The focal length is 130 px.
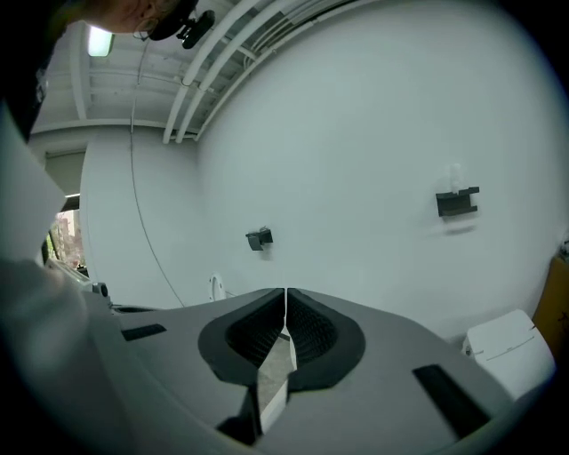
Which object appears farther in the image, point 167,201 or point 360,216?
point 167,201

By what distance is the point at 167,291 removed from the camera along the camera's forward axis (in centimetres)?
115.9

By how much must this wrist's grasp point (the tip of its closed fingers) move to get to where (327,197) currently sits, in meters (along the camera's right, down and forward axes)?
(0.224, -0.192, 0.564)

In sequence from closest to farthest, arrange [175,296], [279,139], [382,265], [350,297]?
[382,265] < [350,297] < [279,139] < [175,296]

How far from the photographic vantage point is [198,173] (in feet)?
5.412

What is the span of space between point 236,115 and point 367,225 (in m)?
1.396

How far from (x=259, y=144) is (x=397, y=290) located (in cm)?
124.0

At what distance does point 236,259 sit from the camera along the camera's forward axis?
4.312ft

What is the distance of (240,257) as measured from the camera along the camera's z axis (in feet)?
4.112

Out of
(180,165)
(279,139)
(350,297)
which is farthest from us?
(180,165)

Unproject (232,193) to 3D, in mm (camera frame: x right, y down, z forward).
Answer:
(-486, -287, 1167)

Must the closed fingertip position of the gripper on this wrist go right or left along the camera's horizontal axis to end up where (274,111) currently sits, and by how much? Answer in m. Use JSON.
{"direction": "left", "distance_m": 0.071}

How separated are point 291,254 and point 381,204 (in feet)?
1.975

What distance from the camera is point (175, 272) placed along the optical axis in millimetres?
1277

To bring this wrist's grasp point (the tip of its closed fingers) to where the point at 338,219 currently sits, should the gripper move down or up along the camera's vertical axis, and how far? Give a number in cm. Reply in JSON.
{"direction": "up", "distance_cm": 8.1}

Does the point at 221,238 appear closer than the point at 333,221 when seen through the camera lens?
No

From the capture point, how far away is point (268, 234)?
949 millimetres

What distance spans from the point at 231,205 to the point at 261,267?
626 millimetres

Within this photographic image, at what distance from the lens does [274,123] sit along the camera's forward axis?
78.0 cm

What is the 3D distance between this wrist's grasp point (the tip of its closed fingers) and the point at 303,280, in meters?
0.816

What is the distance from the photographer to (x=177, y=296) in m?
1.221

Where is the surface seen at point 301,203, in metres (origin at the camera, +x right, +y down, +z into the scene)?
(0.094, -0.120, 0.768)

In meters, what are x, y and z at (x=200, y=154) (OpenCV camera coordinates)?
(-1.164, -0.965, 1.539)

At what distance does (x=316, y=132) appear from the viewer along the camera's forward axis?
63.7cm

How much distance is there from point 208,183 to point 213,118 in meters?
0.810

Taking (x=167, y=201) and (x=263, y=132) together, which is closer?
(x=263, y=132)

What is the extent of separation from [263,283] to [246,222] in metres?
0.544
